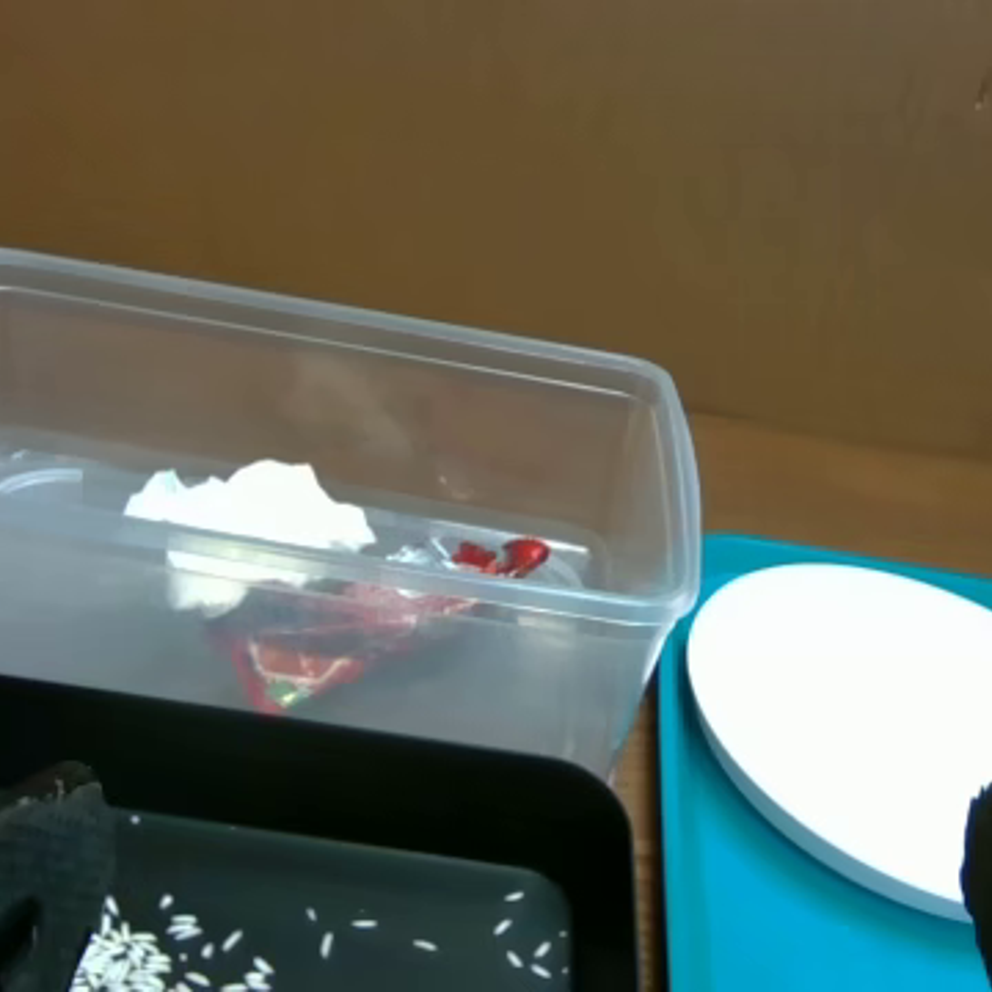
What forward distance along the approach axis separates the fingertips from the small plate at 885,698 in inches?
about 9.0 inches
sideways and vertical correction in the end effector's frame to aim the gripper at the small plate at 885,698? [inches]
right: 5.7 inches, down: 6.6 inches
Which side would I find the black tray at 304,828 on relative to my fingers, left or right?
left
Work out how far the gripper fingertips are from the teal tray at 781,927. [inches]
about 8.8 inches
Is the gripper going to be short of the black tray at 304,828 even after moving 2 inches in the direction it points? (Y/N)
Y
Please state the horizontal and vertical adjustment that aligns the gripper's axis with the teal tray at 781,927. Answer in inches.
right: 3.0 inches, down: 6.7 inches
